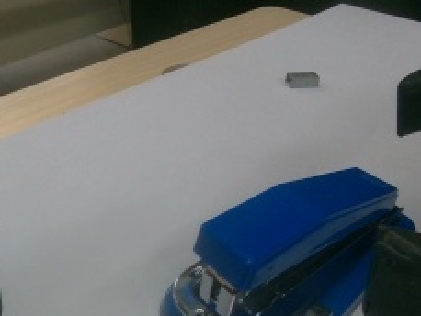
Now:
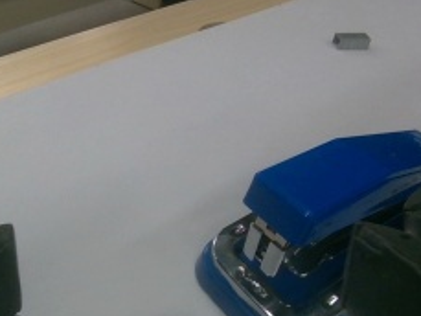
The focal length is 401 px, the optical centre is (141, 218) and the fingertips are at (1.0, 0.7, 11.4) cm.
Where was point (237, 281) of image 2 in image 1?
out of view
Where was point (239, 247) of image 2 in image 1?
[197, 290]
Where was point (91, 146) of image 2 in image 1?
[59, 194]
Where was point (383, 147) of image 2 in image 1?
[321, 189]
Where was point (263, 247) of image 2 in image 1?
[216, 290]
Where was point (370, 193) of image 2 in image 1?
[309, 235]
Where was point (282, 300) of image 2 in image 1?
out of view
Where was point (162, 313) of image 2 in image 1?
out of view
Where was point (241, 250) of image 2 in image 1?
[198, 293]
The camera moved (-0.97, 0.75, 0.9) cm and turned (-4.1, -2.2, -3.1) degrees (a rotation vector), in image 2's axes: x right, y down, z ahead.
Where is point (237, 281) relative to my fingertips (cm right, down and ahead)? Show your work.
Match in image 1: out of view, so can't triangulate
Depth by eye ≈ 14.9 cm
Right of the camera = (x - centre x) * depth / focal length = (237 - 141) * 14.9 / 401 = 3.6 cm
Down from the camera = (y - centre y) * depth / focal length = (281 - 218) * 14.9 / 401 = 2.3 cm
From the fingertips = (right, down, depth) - fingertips = (3.6, 2.3, 14.9) - (1.0, 0.7, 11.4) = (2.6, 1.6, 3.5) cm
Between the fingers? no
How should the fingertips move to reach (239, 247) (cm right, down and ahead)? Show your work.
Match in image 1: (197, 290)
Lens distortion: small
With the camera's turn undone = (197, 290) rotated by (4.1, 2.2, 3.1) degrees = (209, 264)
Parallax in x = 209 - 239 = -30 px
Pixels from centre = 209 - 141 = 68 px
Depth = (focal length * move right - pixels from centre * move ahead) / parallax = (401 * (-0.97) - 68 * 0.9) / (-30) = (-388.97 - 61.2) / (-30) = -450.17 / (-30) = 15.0 cm
Right of the camera = (x - centre x) * depth / focal length = (239 - 141) * 15.0 / 401 = 3.7 cm
Down from the camera = (y - centre y) * depth / focal length = (247 - 218) * 15.0 / 401 = 1.1 cm
From the fingertips = (right, down, depth) - fingertips = (3.7, 1.1, 15.0) - (1.0, 0.7, 11.4) = (2.7, 0.4, 3.6) cm
Between the fingers? no
